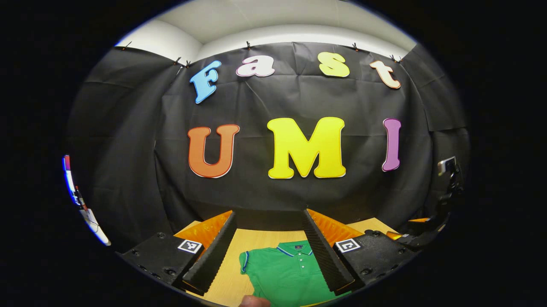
### Compute the depth of the point at (343, 93) in camera coordinates. No need to be exact.
Approximately 578 mm.

### What's the range from the camera to the point at (331, 213)? No need to be exact.
Somewhere near 574 mm.

### Could you estimate how far the point at (184, 157) is from the camera? No need to be exact.
I'd say 653 mm.

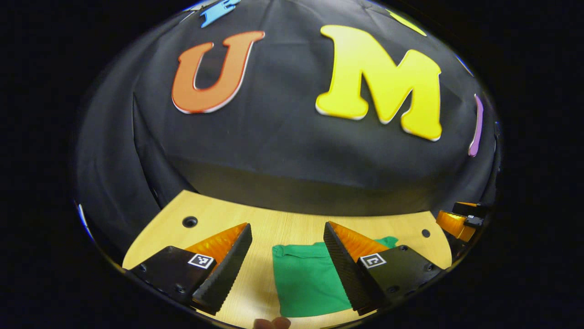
### Compute the depth of the point at (374, 225) in camera coordinates. No need to be exact.
Approximately 413 mm.

### What's the range from the camera to the point at (269, 140)? No need to be exact.
Somewhere near 298 mm.

### Could you estimate how far the point at (272, 119) is from the camera? No need to be exact.
I'd say 275 mm.

